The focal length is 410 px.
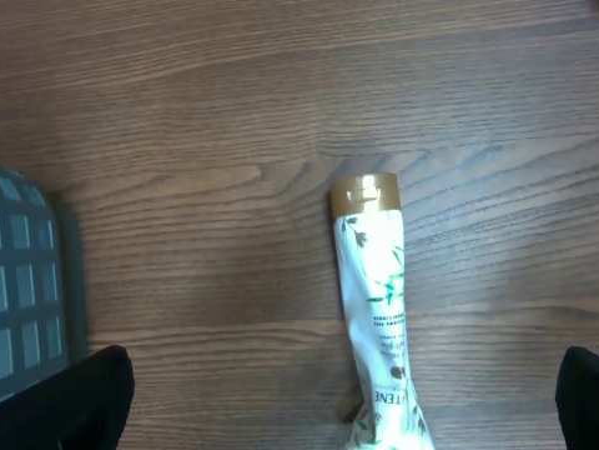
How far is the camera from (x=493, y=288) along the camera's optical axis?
291 mm

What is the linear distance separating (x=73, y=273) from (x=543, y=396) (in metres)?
0.341

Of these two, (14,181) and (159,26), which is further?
(159,26)

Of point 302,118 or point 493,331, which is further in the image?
point 302,118

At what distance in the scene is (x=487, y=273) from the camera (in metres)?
0.293

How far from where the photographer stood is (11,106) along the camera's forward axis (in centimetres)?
36.6

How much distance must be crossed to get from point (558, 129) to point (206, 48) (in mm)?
287

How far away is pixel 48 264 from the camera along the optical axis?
0.953 feet

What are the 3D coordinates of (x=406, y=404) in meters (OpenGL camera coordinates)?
(0.068, -0.113, -0.250)

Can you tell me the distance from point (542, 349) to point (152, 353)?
29.9 cm

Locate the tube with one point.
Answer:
(376, 311)

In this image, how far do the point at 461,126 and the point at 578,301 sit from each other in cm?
15.8

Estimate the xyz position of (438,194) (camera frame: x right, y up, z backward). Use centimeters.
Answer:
(10.7, 2.3, -30.2)

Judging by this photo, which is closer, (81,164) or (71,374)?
(71,374)

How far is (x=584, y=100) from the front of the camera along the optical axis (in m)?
0.288

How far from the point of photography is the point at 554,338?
0.924ft

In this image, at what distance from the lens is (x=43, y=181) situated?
356 mm

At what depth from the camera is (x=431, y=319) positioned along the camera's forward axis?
0.298 meters
